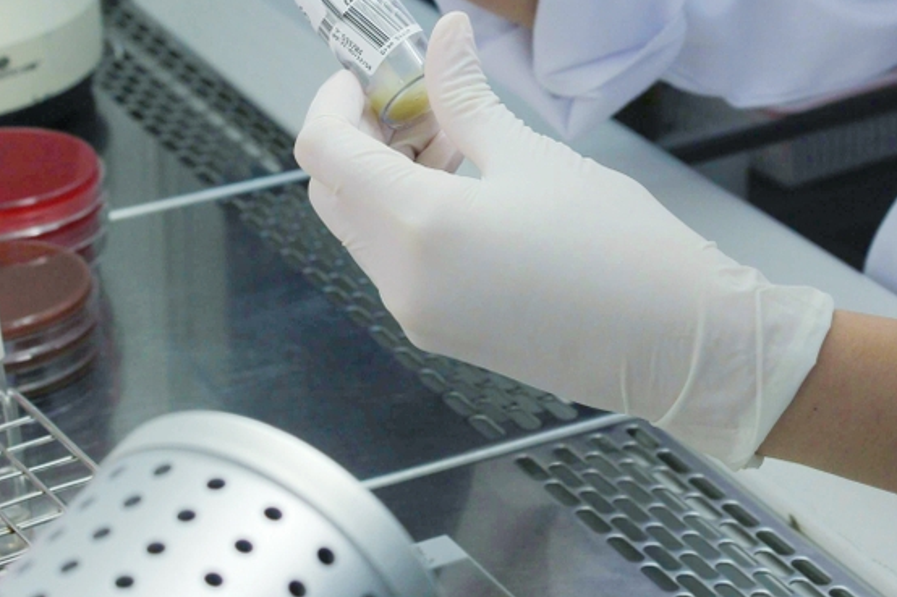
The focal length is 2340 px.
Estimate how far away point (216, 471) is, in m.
0.620
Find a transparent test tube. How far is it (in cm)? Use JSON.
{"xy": [348, 8], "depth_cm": 74.5}
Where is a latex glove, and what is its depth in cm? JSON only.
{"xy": [557, 266], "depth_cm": 73.0}
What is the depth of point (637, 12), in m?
1.007
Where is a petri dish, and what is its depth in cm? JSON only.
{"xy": [23, 309], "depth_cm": 89.3}
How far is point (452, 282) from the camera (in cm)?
73.1
